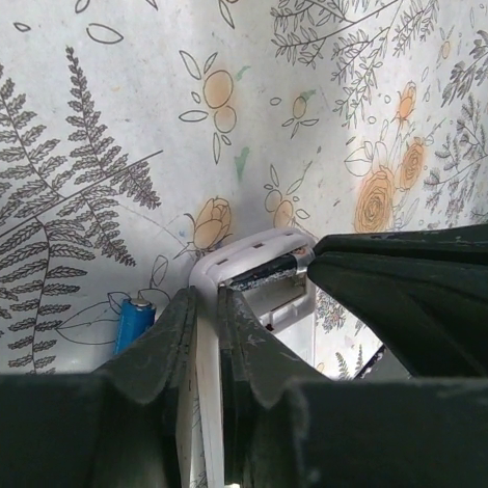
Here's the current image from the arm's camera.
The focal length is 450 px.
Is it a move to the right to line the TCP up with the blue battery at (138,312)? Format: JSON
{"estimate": false}
